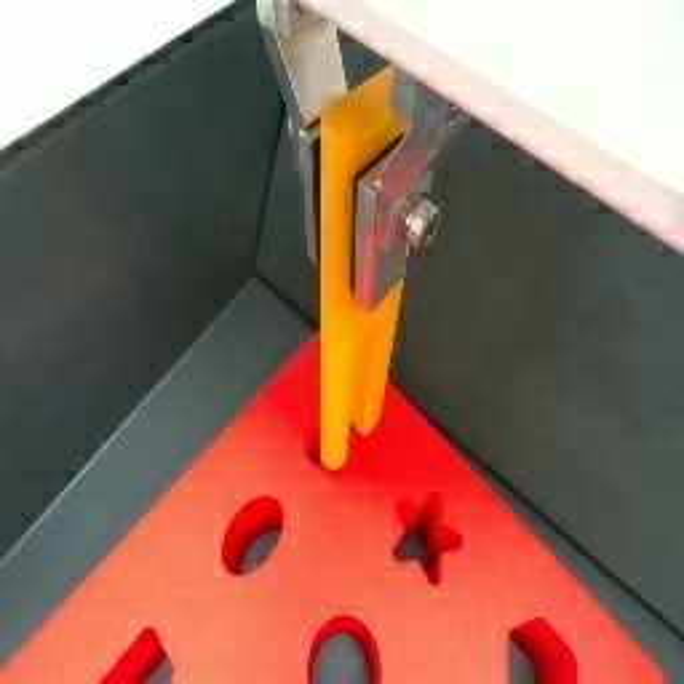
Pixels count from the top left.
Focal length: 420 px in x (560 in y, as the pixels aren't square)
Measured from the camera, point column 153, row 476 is 11.4 inches away.
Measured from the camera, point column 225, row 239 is 13.3 inches away.
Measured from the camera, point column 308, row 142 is 4.9 inches away.
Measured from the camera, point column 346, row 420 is 8.2 inches away.
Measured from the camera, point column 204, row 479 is 9.4 inches away.
